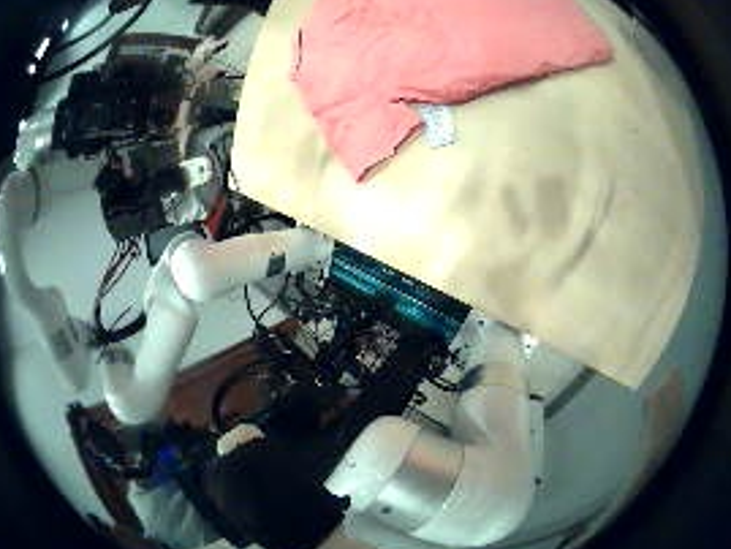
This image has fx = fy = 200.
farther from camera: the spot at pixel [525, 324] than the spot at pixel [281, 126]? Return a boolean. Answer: False
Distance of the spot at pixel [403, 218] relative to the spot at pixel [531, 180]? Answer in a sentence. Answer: Measured point to point, the spot at pixel [531, 180] and the spot at pixel [403, 218] are 198 mm apart.
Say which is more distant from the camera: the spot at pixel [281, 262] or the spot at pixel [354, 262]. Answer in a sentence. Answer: Given the spot at pixel [281, 262] and the spot at pixel [354, 262], the farther one from the lens is the spot at pixel [354, 262].
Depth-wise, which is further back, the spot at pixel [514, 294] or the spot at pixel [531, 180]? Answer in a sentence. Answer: For the spot at pixel [514, 294] versus the spot at pixel [531, 180], the deeper object is the spot at pixel [514, 294].
